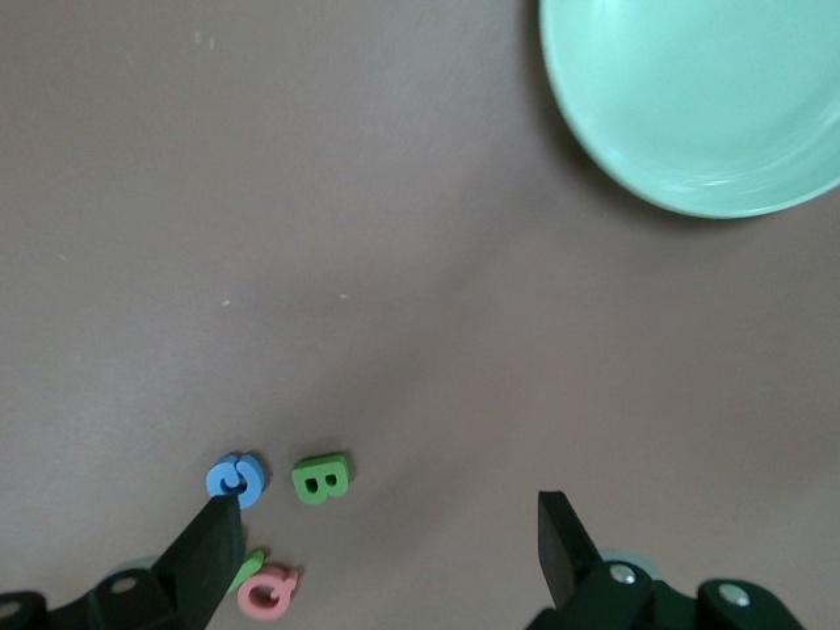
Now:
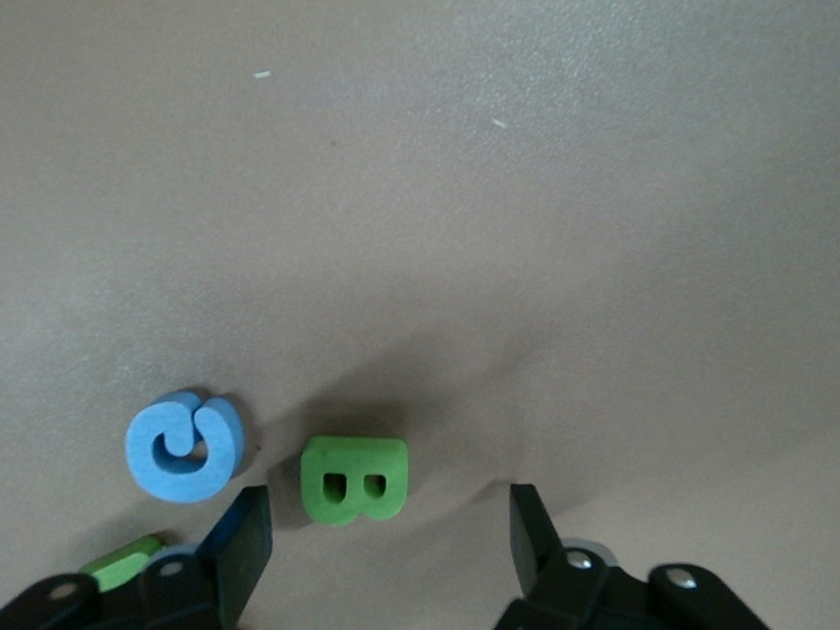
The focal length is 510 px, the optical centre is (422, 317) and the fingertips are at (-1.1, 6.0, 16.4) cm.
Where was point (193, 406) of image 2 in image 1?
[234, 462]
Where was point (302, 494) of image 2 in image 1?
[297, 492]
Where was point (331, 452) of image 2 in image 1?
[305, 469]
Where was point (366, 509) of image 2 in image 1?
[330, 492]
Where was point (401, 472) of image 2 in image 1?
[342, 470]
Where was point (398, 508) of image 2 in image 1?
[346, 488]
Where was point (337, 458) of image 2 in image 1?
[309, 471]
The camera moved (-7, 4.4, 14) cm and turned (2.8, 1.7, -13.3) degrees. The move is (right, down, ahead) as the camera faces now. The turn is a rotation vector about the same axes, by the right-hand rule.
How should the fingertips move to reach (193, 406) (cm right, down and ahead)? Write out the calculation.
Match in image 1: (234, 462)
Lens distortion: small
Corrected for the turn = (234, 462) rotated by (-2.8, -1.7, 13.3) degrees = (182, 441)
Disparity in y = 441 − 406 = 35 px
Pixels from centre = 441 − 317 = 124 px
Depth = (focal length × move down − pixels from centre × move ahead) / disparity = (510 × 4.4 − 124 × 14) / 35 = (2244 − 1736) / 35 = 508 / 35 = 14.5 cm
Right of the camera = (x − centre x) × depth / focal length = (193 − 422) × 14.5 / 510 = -6.5 cm
Down from the camera = (y − centre y) × depth / focal length = (406 − 317) × 14.5 / 510 = 2.5 cm
Offset = (right, down, depth) − fingertips = (-6.5, 2.5, 14.5) − (-1.1, 6.0, 16.4) = (-5.4, -3.5, -1.9) cm
Between the fingers? no
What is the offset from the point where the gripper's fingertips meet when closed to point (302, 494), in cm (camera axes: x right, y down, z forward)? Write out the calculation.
Match in image 1: (297, 492)
Lens distortion: small
Corrected for the turn = (297, 492) rotated by (-2.8, -1.7, 13.3) degrees = (238, 485)
Disparity in x = 238 − 302 = -64 px
Pixels from centre = 238 − 422 = -184 px
Depth = (focal length × move right − pixels from centre × move ahead) / disparity = (510 × (-7) − (-184) × 14) / (-64) = (-3570 − (-2576)) / (-64) = -994 / (-64) = 15.5 cm
Right of the camera = (x − centre x) × depth / focal length = (302 − 422) × 15.5 / 510 = -3.6 cm
Down from the camera = (y − centre y) × depth / focal length = (494 − 317) × 15.5 / 510 = 5.4 cm
Offset = (right, down, depth) − fingertips = (-3.6, 5.4, 15.5) − (-1.1, 6.0, 16.4) = (-2.5, -0.6, -0.9) cm
Between the fingers? maybe
